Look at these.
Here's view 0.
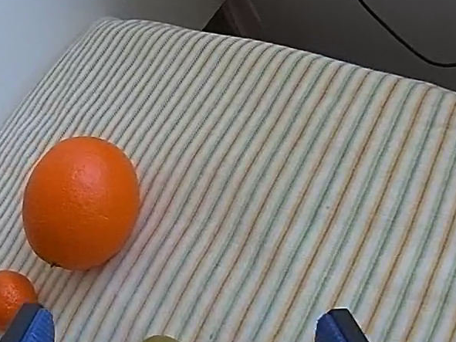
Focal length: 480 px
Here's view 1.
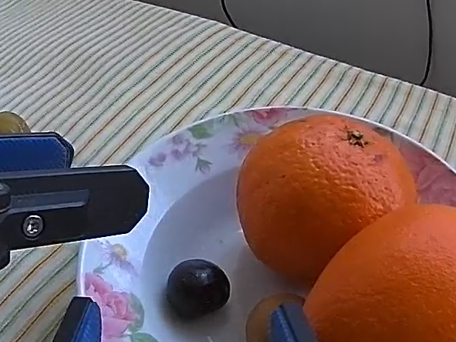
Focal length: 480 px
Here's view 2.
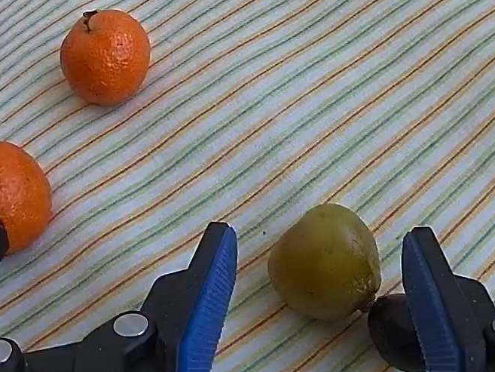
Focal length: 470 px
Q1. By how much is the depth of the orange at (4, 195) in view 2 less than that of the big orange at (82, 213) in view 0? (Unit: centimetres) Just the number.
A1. 11.4

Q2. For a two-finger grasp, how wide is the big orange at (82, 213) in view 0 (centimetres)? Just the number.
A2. 6.4

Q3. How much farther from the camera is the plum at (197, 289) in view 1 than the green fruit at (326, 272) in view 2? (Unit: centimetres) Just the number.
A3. 5.6

